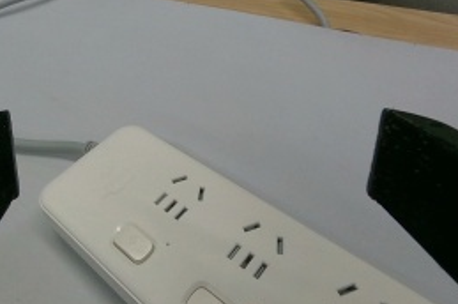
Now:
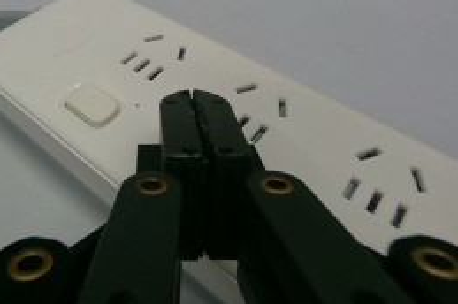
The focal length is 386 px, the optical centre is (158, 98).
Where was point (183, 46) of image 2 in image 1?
[202, 187]
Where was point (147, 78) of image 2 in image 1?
[175, 218]
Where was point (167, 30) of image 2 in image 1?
[190, 171]
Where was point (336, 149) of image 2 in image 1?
[322, 285]
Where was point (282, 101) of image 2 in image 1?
[280, 238]
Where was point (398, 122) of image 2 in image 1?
[388, 242]
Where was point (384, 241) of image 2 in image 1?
out of view
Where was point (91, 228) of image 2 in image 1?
out of view
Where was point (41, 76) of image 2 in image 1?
[95, 217]
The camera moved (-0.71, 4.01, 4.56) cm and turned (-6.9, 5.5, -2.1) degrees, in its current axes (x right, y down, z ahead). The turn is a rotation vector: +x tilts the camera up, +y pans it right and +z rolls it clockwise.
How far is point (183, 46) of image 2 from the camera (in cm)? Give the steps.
Same point in image 1: (202, 187)
Lens distortion: small
Corrected for the turn = (202, 187) rotated by (6.9, -5.5, 2.1) degrees = (162, 140)
Shift in y = 140 - 46 = 94 px
Pixels from centre = 140 - 98 = 42 px
Depth = (focal length · move down - pixels from centre · move ahead) / shift = (386 · 4.01 - 42 · 4.56) / 94 = (1547.86 - 191.52) / 94 = 1356.34 / 94 = 14.4 cm
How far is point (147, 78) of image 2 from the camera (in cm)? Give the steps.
Same point in image 1: (175, 218)
Lens distortion: small
Corrected for the turn = (175, 218) rotated by (6.9, -5.5, 2.1) degrees = (134, 169)
Shift in y = 169 - 78 = 91 px
Pixels from centre = 169 - 98 = 71 px
Depth = (focal length · move down - pixels from centre · move ahead) / shift = (386 · 4.01 - 71 · 4.56) / 91 = (1547.86 - 323.76) / 91 = 1224.1 / 91 = 13.5 cm
